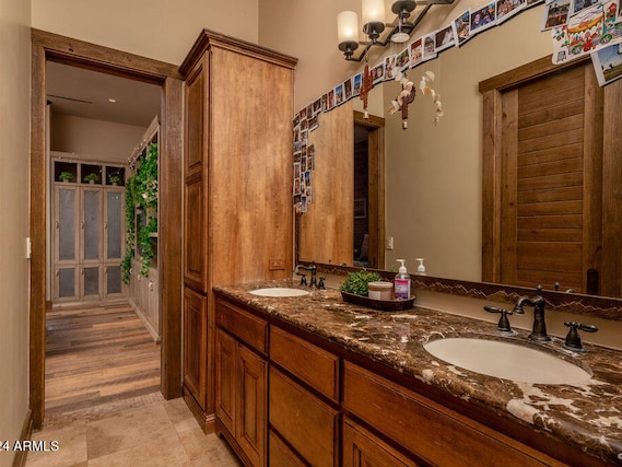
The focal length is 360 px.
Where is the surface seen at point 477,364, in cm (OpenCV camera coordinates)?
(53, 41, 111)

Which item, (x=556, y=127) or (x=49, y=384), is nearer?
(x=556, y=127)

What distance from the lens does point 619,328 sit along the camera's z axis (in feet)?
3.24

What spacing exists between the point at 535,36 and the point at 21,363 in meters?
2.88

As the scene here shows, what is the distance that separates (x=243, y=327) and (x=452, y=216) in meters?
1.16

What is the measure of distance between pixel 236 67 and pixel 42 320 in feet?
6.81

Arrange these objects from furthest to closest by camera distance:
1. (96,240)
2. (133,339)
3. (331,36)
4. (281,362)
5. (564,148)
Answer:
1. (96,240)
2. (133,339)
3. (331,36)
4. (281,362)
5. (564,148)

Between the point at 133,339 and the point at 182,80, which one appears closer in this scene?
the point at 182,80

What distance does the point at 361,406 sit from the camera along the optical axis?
108cm

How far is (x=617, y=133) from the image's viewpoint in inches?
39.3

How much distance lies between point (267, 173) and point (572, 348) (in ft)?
6.53

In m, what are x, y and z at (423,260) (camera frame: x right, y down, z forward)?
(0.50, 0.12, 1.57)

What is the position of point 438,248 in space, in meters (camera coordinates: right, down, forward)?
(0.55, 0.07, 1.51)

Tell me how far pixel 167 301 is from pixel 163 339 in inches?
12.2

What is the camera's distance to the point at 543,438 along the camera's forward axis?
0.65 metres

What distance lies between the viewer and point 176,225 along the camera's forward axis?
2.76 m

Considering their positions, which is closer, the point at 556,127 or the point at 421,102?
the point at 556,127

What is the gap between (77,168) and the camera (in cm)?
596

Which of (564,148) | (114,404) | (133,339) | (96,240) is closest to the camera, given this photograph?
(564,148)

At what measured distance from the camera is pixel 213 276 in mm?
2298

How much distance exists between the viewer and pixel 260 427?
1.67m

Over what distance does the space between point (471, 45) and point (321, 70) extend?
1.15 metres

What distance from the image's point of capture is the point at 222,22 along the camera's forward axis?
2.98 meters
